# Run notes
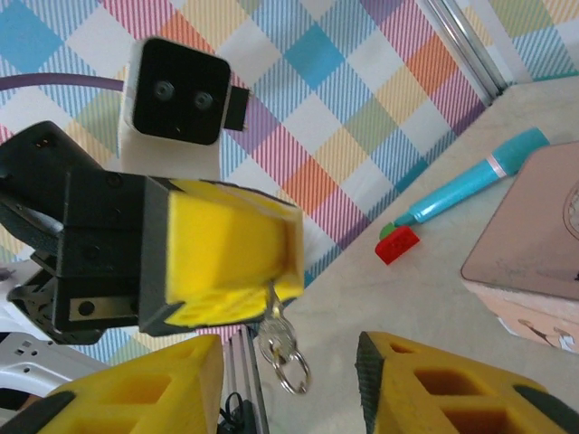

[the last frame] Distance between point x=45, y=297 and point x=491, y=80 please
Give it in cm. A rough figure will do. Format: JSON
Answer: {"answer_cm": 83}
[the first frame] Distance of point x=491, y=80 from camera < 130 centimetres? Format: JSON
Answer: {"answer": true}
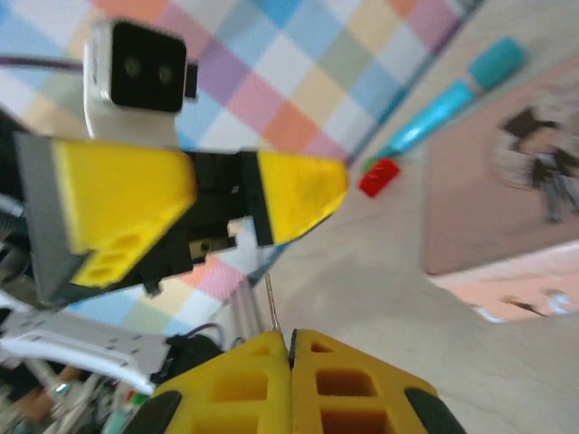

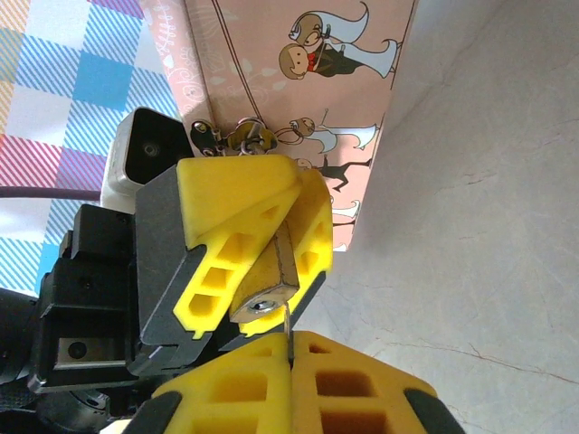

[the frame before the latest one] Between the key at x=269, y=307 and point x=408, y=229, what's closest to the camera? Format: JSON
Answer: {"answer": "point x=408, y=229"}
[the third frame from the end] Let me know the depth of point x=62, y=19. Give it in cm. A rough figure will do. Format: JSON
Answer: {"answer_cm": 58}
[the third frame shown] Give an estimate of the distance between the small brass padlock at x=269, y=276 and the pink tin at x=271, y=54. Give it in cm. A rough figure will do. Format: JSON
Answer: {"answer_cm": 7}
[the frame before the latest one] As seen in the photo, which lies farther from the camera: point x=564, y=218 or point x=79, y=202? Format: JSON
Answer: {"answer": "point x=564, y=218"}
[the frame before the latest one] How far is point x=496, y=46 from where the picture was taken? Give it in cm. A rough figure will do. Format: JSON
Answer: {"answer_cm": 45}
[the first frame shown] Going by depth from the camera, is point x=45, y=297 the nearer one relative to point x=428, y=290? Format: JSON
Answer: {"answer": true}
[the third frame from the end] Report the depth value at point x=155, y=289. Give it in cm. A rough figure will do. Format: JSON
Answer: {"answer_cm": 11}
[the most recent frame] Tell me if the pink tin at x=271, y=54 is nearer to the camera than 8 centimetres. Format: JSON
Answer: {"answer": false}
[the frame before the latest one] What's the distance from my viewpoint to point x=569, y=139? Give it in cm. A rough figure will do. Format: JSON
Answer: {"answer_cm": 25}
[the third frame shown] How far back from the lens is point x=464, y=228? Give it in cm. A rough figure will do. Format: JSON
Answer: {"answer_cm": 17}
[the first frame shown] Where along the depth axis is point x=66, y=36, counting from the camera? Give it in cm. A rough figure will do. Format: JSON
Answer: {"answer_cm": 58}
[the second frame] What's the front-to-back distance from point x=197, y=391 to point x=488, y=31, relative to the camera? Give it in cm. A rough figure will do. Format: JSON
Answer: {"answer_cm": 51}
